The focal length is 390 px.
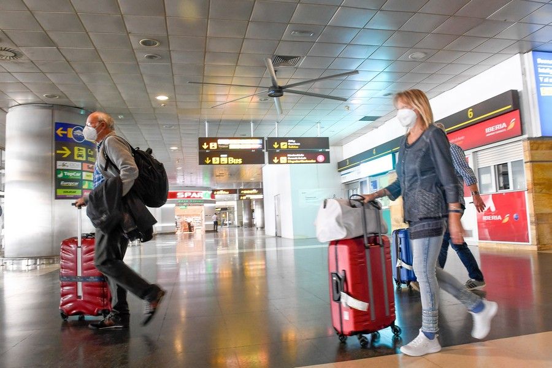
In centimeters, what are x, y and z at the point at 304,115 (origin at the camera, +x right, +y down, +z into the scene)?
(85, -204, 1163)

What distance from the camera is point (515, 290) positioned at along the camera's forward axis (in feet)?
12.8

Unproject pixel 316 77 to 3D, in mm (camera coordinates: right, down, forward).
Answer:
(886, -2348, 8602)

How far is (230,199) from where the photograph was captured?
49.0 m

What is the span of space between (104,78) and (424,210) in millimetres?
7580

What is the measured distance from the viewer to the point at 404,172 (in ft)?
7.98

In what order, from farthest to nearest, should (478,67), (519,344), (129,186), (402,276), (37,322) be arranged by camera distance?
(478,67)
(402,276)
(37,322)
(129,186)
(519,344)

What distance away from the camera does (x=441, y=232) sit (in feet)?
7.39

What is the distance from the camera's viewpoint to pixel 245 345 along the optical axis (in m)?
2.59

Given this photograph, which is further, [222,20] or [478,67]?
[478,67]

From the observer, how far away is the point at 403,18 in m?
6.21

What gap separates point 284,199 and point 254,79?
908 centimetres

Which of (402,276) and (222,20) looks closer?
(402,276)

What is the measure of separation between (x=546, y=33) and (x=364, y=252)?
23.0 ft

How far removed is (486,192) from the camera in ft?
30.2

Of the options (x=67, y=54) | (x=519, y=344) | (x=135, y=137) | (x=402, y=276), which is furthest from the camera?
(x=135, y=137)

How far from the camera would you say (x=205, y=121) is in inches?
461

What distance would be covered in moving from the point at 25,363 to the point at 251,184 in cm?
3107

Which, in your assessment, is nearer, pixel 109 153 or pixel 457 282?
pixel 457 282

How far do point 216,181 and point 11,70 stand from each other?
2314 centimetres

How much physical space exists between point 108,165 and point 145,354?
4.57ft

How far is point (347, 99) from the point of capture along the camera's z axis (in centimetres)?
1009

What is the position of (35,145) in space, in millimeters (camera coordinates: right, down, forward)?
(-5866, -934, 9500)
